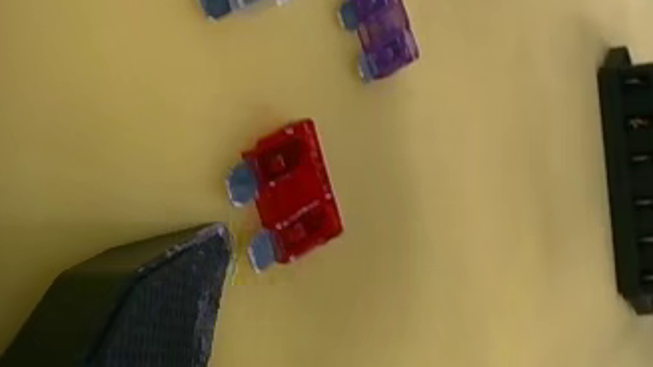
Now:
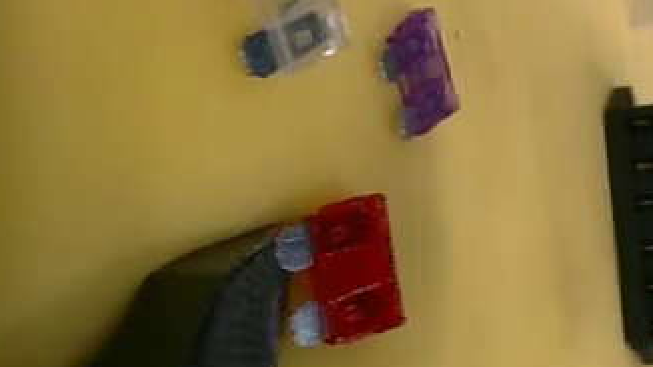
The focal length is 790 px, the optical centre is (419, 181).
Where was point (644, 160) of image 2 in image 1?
[637, 117]
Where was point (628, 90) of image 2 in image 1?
[625, 51]
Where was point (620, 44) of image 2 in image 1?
[622, 6]
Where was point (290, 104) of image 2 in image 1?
[246, 46]
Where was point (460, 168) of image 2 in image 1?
[425, 113]
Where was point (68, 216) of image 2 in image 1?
[40, 125]
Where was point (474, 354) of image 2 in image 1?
[438, 281]
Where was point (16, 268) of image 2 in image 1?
out of view
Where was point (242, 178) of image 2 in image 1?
[199, 106]
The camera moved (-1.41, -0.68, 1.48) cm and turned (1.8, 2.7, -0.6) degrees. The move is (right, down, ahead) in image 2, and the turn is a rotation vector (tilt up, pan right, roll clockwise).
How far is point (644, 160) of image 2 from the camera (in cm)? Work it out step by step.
Match in image 1: (637, 117)
Lens distortion: small
Without the rotation = (637, 117) rotated by (-1.8, -2.7, 0.6) degrees = (598, 145)
Shift in x = 598 - 644 = -46 px
Pixels from centre = 598 - 419 = 179 px
Depth = (focal length * move right - pixels from centre * move ahead) / shift = (790 * (-1.41) - 179 * 1.48) / (-46) = (-1113.9 - 264.92) / (-46) = -1378.82 / (-46) = 30.0 cm
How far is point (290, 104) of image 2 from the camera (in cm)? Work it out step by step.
Match in image 1: (246, 46)
Lens distortion: small
Without the rotation = (246, 46) rotated by (-1.8, -2.7, 0.6) degrees = (209, 68)
Shift in x = 209 - 290 = -81 px
Pixels from centre = 209 - 419 = -210 px
Depth = (focal length * move right - pixels from centre * move ahead) / shift = (790 * (-1.41) - (-210) * 1.48) / (-81) = (-1113.9 - (-310.8)) / (-81) = -803.1 / (-81) = 9.9 cm
